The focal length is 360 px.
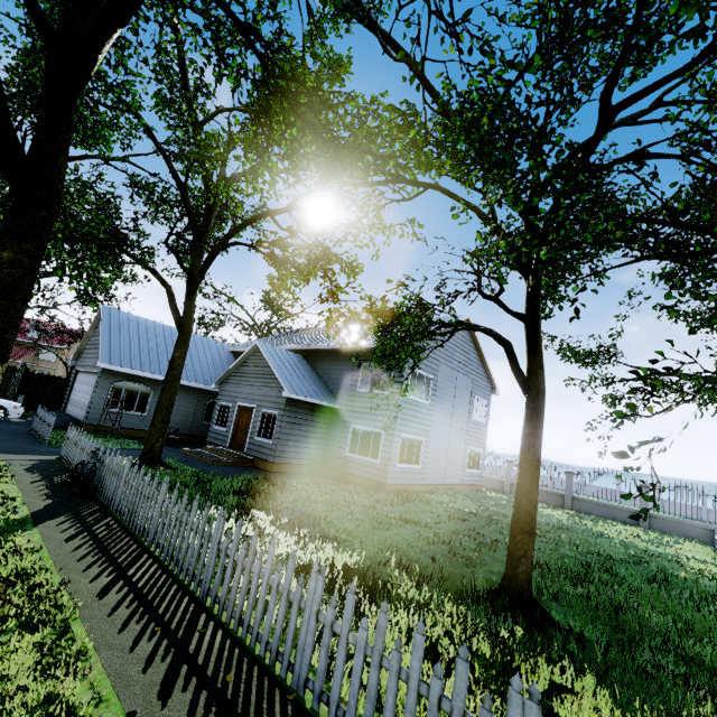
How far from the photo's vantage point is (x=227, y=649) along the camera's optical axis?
3.87m

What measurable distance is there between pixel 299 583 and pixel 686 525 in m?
21.6

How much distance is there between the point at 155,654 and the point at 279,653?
1.23m

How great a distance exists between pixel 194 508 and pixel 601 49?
10.2m

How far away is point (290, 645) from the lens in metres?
3.65

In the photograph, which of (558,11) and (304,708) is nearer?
(304,708)

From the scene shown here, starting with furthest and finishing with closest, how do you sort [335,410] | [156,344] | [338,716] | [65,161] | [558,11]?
[156,344] > [335,410] > [558,11] > [65,161] > [338,716]

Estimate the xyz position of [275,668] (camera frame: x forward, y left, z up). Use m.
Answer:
(3.72, 0.87, -3.21)

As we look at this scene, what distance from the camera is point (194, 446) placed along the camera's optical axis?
19.3m

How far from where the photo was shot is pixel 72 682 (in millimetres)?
2967

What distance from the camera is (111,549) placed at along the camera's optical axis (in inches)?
226

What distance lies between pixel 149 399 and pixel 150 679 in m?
18.3

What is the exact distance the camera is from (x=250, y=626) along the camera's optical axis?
4.10 meters

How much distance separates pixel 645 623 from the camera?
5.89 meters

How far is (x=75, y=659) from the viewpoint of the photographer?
3.33 meters

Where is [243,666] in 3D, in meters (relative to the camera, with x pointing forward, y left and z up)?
(3.66, 1.17, -3.14)

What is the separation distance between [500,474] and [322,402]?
132 ft

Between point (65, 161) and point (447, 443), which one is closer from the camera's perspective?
point (65, 161)

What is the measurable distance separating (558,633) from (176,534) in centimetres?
582

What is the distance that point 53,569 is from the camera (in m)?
4.85

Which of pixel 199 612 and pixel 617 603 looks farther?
pixel 617 603

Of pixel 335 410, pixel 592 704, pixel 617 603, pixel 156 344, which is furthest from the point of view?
pixel 156 344

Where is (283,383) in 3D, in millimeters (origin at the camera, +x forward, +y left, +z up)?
(15680, 3258, -1102)
